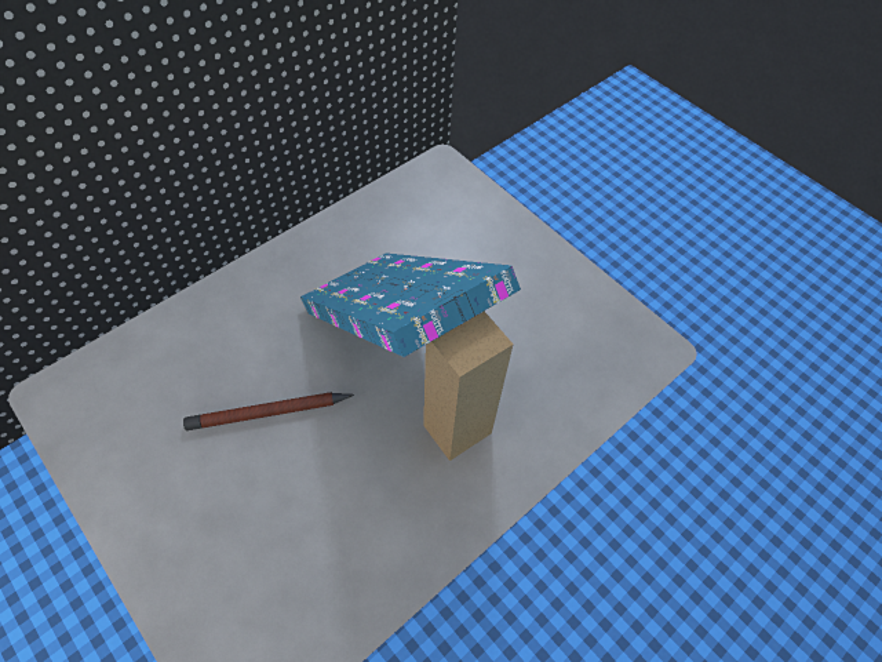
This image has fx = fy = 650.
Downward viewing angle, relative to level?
57°.
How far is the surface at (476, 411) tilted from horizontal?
90°.
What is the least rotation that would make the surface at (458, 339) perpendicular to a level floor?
90°.
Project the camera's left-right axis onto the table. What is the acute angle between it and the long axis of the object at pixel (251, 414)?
12°.
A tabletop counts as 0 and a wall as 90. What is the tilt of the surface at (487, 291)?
47°.
